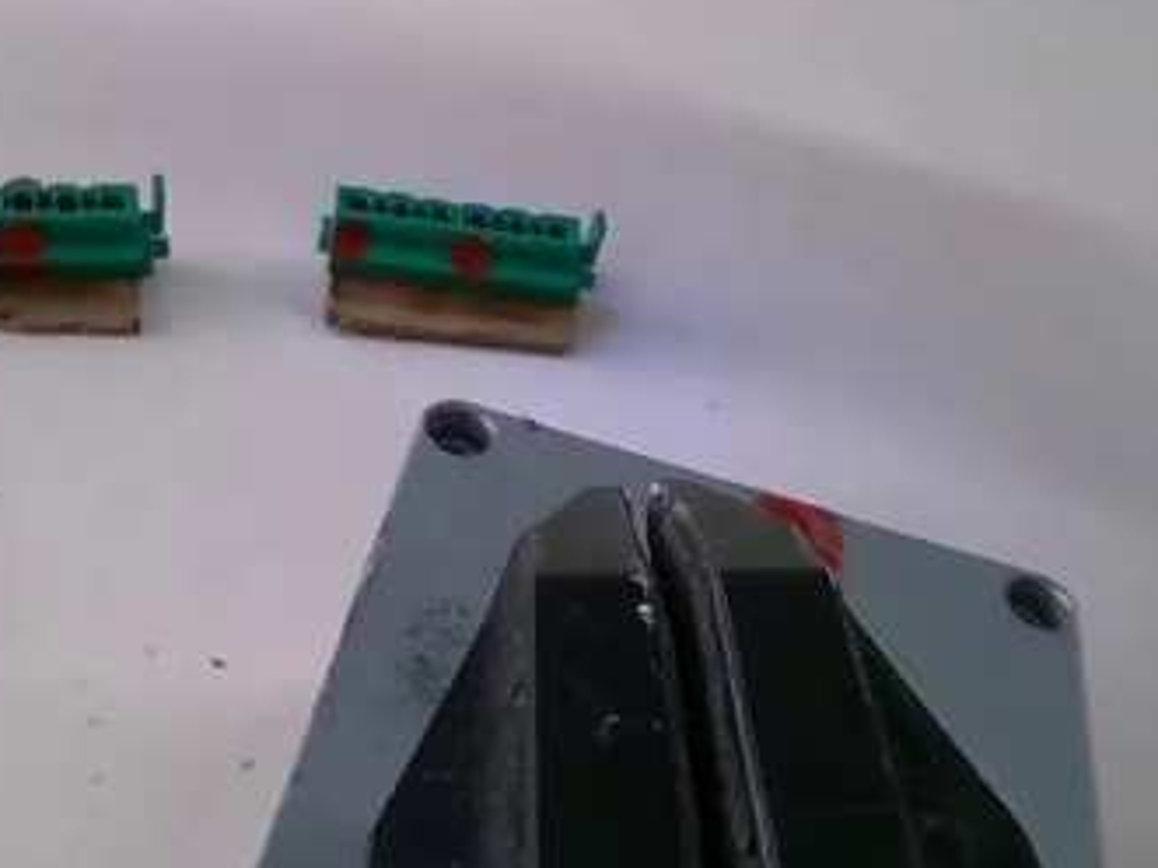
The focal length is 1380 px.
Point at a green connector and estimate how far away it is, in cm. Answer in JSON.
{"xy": [404, 236], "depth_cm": 23.8}
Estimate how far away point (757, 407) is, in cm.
25.0
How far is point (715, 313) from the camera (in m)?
0.27
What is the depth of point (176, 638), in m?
0.19
